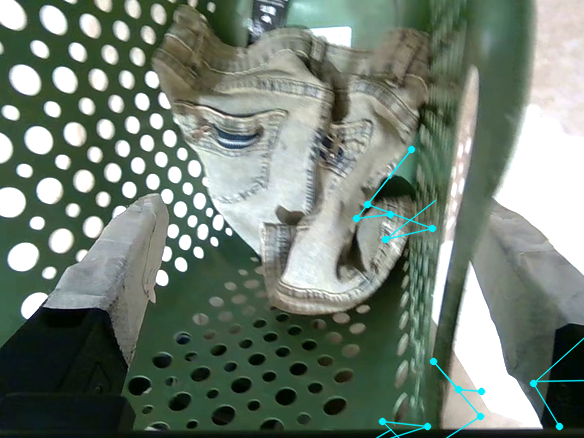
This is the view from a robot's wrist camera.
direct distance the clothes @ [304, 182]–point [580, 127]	26.8 cm
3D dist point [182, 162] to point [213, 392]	22.5 cm
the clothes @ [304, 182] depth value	41.2 cm
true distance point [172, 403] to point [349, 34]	37.8 cm
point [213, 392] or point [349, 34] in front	Point [213, 392]
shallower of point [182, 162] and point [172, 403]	Point [172, 403]
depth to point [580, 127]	37.4 cm
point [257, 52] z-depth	39.1 cm
